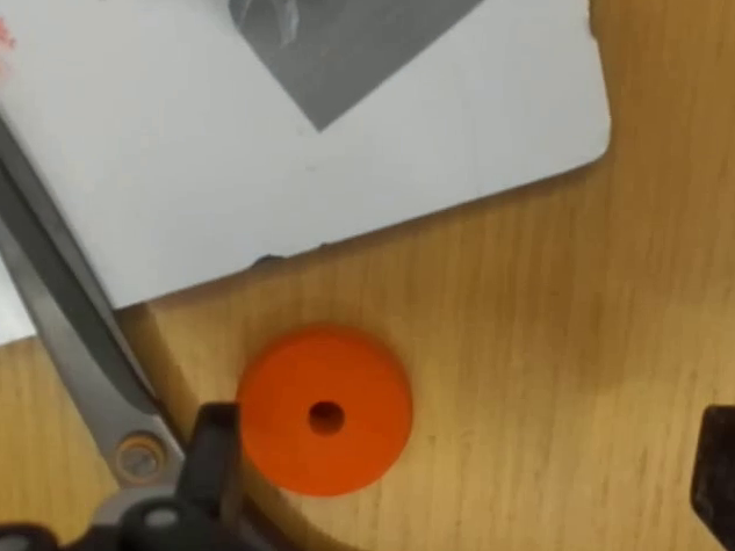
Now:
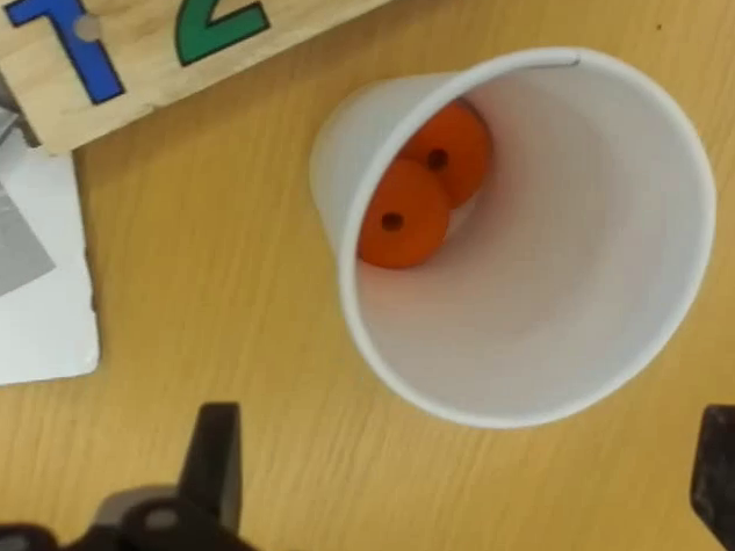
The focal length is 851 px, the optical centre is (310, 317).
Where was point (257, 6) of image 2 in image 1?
out of view
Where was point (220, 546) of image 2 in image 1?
on the gripper
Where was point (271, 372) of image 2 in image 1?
out of view
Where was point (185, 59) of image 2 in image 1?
out of view
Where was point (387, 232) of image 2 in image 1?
out of view
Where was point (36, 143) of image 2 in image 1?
out of view
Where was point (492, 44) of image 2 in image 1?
out of view
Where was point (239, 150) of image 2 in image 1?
out of view
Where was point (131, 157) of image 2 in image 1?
out of view
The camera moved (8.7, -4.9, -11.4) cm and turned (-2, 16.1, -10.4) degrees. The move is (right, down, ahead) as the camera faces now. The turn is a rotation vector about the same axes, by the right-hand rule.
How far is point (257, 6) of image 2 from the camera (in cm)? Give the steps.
In image 1: out of view, so can't triangulate
Depth by eye ≈ 23.7 cm
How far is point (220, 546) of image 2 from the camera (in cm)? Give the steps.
In image 1: it moves with the camera, so can't triangulate
Depth by eye ≈ 10.8 cm
